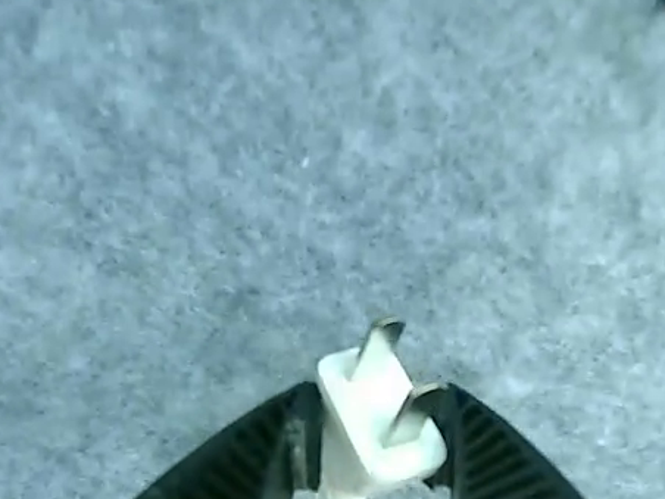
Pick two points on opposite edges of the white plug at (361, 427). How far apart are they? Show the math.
True span ≈ 2.4 cm
Edges: (336, 353), (384, 491)
Span in the image = √((384 - 336)² + (491 - 353)²) = 146 px
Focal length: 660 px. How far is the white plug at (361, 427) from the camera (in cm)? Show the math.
Distance from the camera = focal length · true span / span in the image = 660 · 2.4 / 146 = 10.8 cm
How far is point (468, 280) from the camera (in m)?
0.131
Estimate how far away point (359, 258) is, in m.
0.128
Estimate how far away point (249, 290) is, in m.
0.130
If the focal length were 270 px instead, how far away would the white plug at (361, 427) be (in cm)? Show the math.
Distance from the camera = focal length · true span / span in the image = 270 · 2.4 / 146 = 4.4 cm
